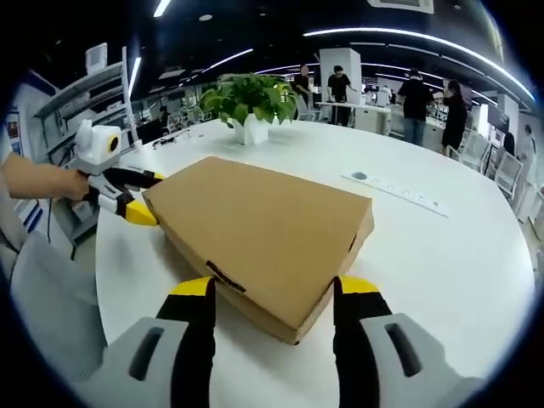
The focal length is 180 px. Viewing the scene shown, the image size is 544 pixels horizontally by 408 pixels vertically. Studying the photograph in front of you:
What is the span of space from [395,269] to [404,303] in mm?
54

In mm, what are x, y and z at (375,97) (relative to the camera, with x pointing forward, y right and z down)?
(4083, 3108, -3131)

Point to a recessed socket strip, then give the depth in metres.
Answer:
(399, 194), 0.331 metres

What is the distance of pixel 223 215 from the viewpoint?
169 mm

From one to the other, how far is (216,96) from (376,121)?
276.4 centimetres

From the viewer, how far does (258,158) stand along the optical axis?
0.554 metres

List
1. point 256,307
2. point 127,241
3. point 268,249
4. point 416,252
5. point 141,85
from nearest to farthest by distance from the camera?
point 256,307 < point 268,249 < point 416,252 < point 127,241 < point 141,85

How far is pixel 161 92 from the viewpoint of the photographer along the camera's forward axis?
4529 mm

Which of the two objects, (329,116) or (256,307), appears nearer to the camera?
(256,307)

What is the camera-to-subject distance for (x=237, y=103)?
0.553 m

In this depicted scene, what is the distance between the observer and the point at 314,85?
4.658 metres

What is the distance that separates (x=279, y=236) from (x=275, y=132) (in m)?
0.821

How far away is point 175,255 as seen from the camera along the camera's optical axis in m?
0.247

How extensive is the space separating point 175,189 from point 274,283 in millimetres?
200

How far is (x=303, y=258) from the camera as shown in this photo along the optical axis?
0.385ft

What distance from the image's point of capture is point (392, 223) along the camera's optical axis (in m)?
0.262

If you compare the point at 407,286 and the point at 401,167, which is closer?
the point at 407,286

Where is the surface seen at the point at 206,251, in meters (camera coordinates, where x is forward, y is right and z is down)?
(0.132, -0.052, 0.040)
